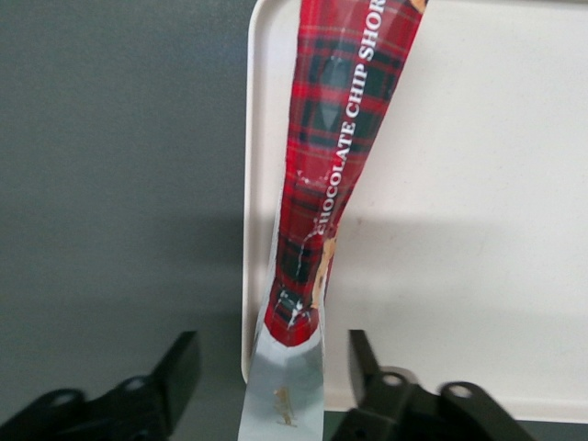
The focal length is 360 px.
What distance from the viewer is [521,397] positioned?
25.7cm

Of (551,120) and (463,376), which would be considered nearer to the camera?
(551,120)

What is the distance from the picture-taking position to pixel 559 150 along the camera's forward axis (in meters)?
0.21

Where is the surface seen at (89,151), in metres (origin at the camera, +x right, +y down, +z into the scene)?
(-0.119, -0.043, 0.203)

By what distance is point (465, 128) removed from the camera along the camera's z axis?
0.661 ft

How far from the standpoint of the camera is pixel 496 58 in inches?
7.48

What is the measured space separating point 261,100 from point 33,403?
0.16 m

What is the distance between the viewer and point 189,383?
14.2 cm

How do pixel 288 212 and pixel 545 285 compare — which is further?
pixel 545 285

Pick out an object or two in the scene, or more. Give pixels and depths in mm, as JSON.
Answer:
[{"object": "red cookie box", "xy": [336, 164], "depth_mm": 114}, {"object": "tray", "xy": [478, 183], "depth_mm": 211}]

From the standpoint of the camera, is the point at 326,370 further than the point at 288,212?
Yes

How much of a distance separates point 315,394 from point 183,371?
63mm

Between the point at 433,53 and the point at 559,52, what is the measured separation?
0.221ft

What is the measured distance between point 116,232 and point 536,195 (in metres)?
0.26

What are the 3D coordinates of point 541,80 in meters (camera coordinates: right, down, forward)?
(0.134, -0.079, 0.194)

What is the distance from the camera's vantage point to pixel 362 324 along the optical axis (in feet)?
0.79

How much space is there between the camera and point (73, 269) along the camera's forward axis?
0.739 feet

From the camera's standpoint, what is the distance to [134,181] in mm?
209
